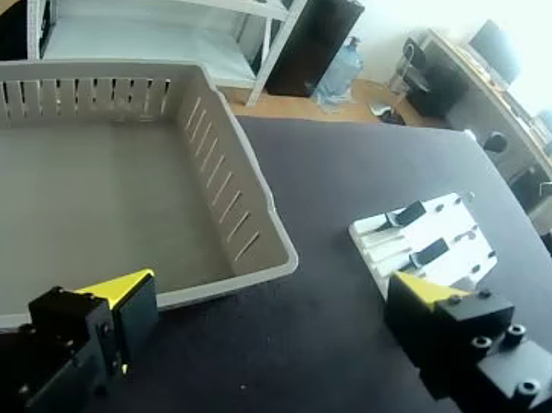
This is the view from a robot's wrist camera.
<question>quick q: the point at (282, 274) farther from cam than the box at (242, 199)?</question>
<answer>No.</answer>
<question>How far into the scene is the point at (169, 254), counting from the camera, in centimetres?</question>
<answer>26.6 cm.</answer>
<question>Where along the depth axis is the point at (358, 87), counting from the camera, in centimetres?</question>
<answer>242.1 cm.</answer>
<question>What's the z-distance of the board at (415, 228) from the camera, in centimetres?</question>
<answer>42.3 cm.</answer>
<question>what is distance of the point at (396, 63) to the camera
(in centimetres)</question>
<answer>246.9 cm.</answer>
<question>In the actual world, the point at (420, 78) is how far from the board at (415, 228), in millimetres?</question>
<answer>2082 mm.</answer>
